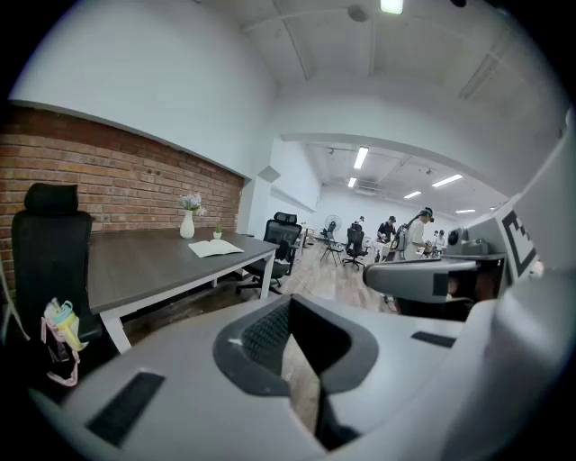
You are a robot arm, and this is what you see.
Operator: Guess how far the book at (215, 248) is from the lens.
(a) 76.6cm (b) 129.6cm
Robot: (a)
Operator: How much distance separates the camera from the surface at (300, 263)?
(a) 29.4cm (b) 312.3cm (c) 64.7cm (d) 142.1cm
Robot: (b)
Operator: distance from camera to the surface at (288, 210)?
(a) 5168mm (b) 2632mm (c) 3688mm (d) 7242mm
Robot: (c)
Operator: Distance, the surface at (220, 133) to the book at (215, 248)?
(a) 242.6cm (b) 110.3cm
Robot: (b)
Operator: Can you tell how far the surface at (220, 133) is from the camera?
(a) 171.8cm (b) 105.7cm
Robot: (b)
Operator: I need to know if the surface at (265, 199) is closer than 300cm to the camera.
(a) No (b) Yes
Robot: (b)
